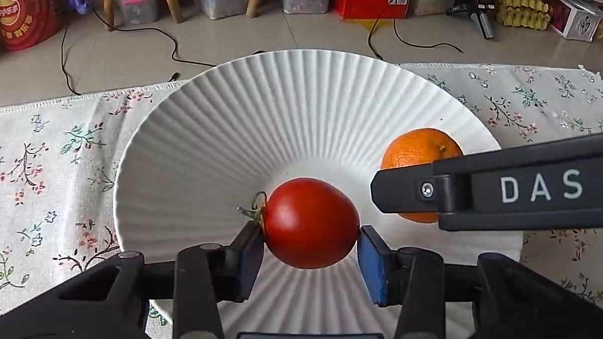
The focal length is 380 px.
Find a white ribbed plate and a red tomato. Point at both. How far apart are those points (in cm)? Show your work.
White ribbed plate: pixel (231, 123), depth ≈ 22.3 cm
Red tomato: pixel (310, 223), depth ≈ 13.5 cm
Offset in the image plane ≈ 6.3 cm
Depth offset = 22.3 − 13.5 = 8.8 cm
Straight-line distance = √(offset in the image plane² + depth offset²) = √(6.3² + 8.8²) = 10.8 cm
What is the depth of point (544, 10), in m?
1.259
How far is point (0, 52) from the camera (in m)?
0.890
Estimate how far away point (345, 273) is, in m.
0.172
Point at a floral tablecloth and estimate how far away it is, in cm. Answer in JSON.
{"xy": [19, 184], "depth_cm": 20.2}
